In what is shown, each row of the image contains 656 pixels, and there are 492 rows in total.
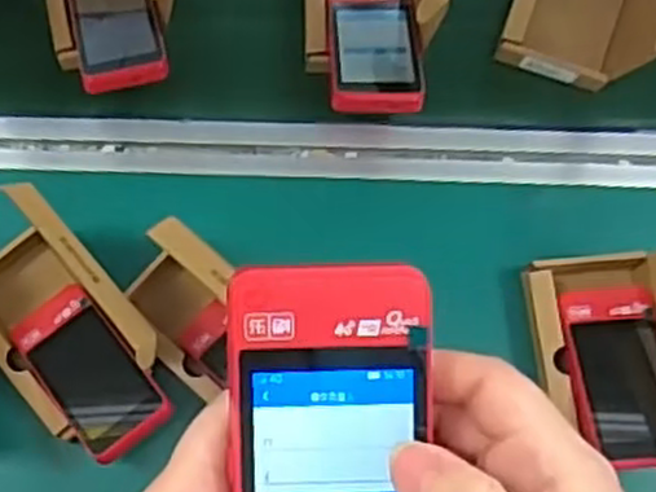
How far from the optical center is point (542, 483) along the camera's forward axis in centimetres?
28.8

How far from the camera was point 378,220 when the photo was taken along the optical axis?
730 mm

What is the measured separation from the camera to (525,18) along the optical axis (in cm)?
76.2

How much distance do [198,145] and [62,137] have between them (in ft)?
0.351

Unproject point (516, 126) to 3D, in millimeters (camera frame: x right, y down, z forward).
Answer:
(141, -93, 764)

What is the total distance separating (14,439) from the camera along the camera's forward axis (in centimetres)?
63.7

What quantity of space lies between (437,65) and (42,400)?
39.9cm

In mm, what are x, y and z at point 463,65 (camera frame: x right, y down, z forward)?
(101, -141, 761)

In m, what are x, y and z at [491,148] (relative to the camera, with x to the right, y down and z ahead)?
(0.121, -0.075, 0.758)

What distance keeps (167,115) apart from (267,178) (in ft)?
0.307

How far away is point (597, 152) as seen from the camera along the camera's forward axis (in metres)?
0.770

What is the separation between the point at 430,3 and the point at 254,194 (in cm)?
18.5

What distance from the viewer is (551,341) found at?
2.213ft

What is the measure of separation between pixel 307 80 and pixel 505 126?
0.157 m

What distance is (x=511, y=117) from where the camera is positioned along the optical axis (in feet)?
2.501

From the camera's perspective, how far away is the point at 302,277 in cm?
29.2

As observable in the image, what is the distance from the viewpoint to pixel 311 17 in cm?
74.1
